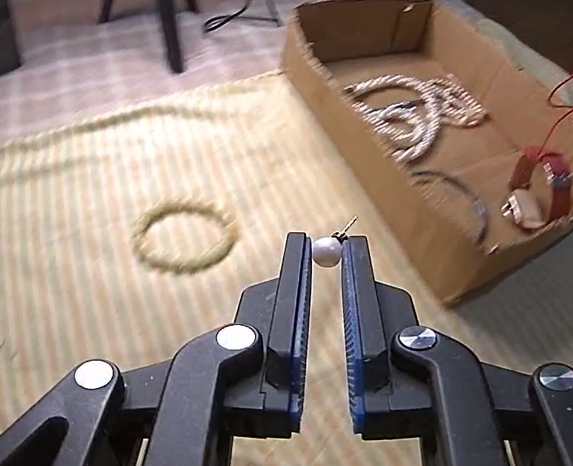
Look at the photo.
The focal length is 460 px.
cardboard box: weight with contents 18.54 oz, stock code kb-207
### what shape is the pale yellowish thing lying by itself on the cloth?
a round ring

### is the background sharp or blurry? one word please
blurry

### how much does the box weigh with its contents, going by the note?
18.54 oz

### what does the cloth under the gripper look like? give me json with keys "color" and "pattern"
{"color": "pale yellow", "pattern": "striped"}

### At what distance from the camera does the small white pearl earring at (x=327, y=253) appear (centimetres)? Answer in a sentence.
It's 12.4 cm away.

